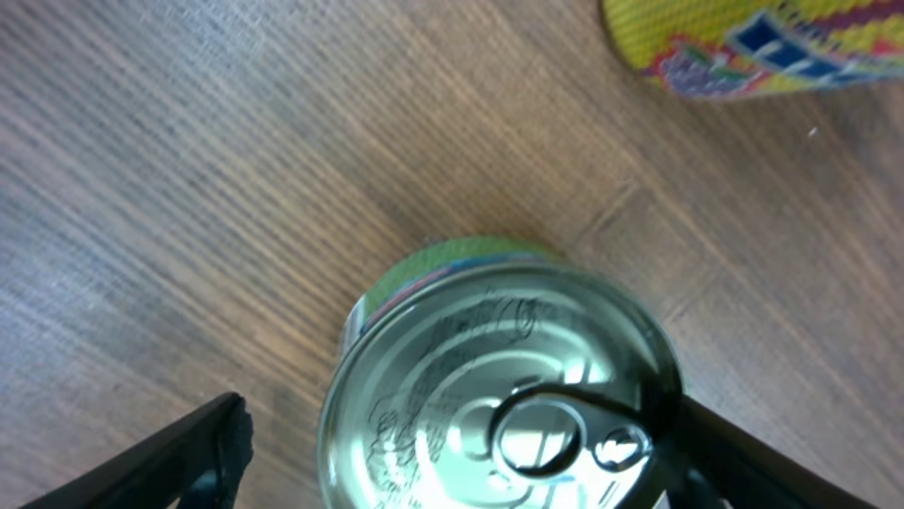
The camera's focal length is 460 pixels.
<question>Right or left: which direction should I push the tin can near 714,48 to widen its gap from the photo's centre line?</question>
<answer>right</answer>
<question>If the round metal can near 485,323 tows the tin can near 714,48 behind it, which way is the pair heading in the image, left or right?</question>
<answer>left</answer>
